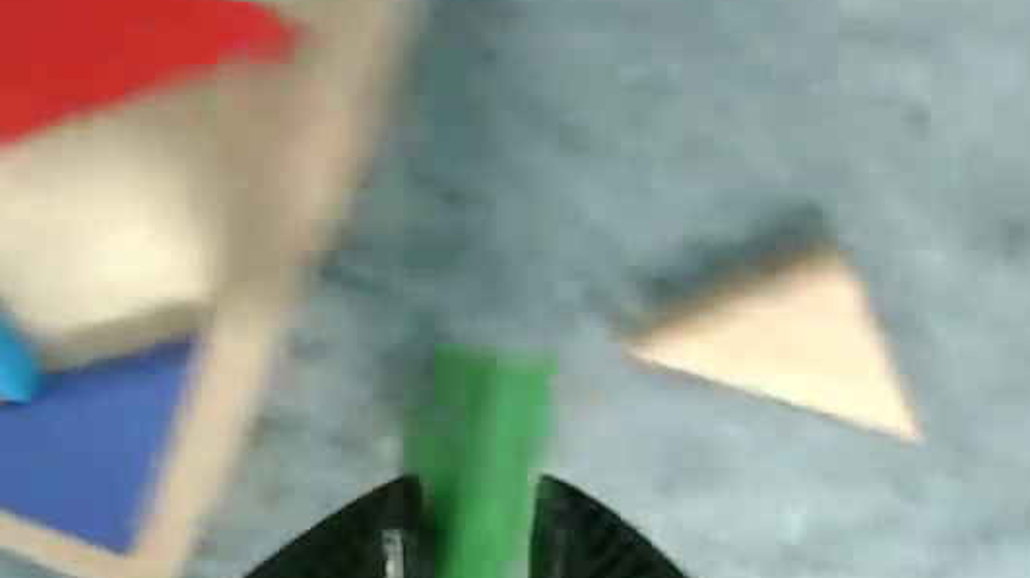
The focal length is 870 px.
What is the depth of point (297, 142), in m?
0.12
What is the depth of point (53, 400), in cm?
14.0
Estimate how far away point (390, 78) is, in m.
0.12
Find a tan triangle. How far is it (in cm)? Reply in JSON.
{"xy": [784, 346], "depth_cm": 12.7}
